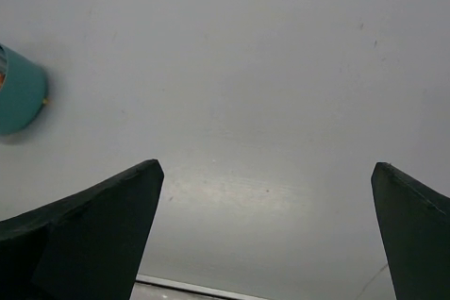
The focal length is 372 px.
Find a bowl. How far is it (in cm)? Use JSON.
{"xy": [11, 102], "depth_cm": 58.2}
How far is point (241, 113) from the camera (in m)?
0.559
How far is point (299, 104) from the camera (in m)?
0.544
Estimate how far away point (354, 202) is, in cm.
48.4
